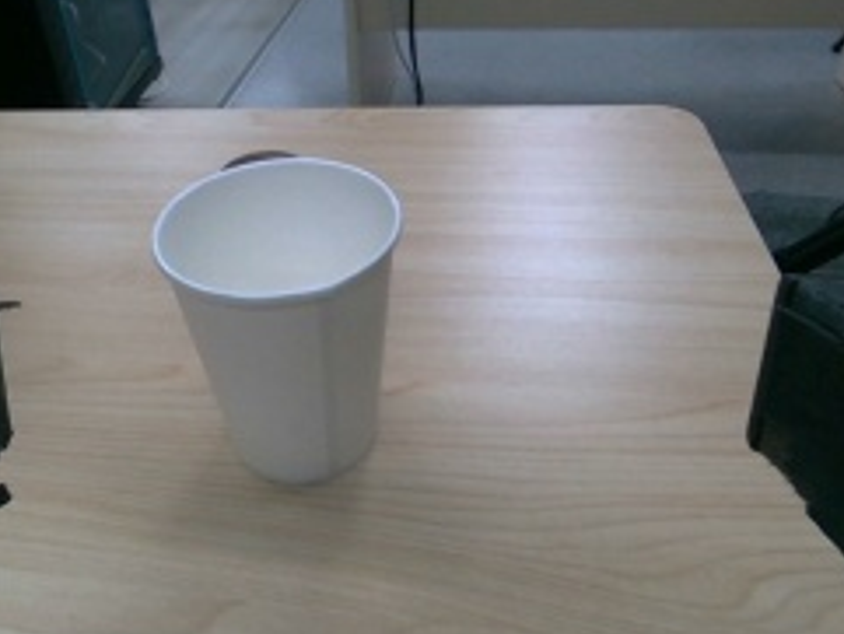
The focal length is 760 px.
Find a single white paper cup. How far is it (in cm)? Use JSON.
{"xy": [281, 317], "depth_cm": 20.6}
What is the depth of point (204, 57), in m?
2.398
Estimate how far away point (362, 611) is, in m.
0.221
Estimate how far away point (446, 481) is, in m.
0.256
